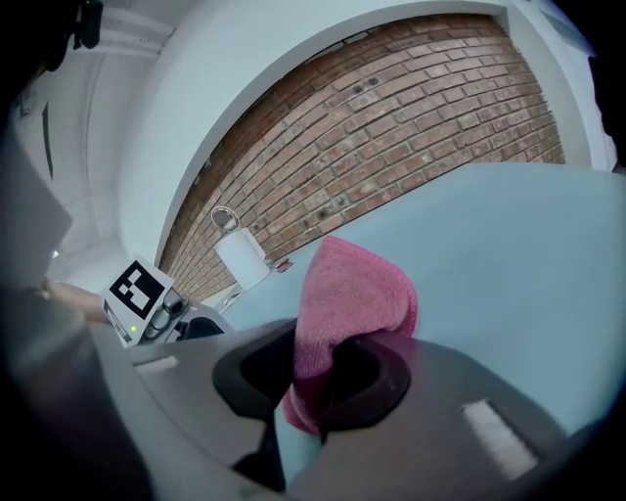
the point at column 215, row 258 → the pink cloth at column 353, row 294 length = 1.10 meters
nearer of the pink cloth at column 353, row 294 and the point at column 418, row 244 = the pink cloth at column 353, row 294
further back: the point at column 215, row 258 or the point at column 304, row 169 = the point at column 215, row 258
Distance (the point at column 304, row 169, the point at column 420, row 324) = 0.60 meters
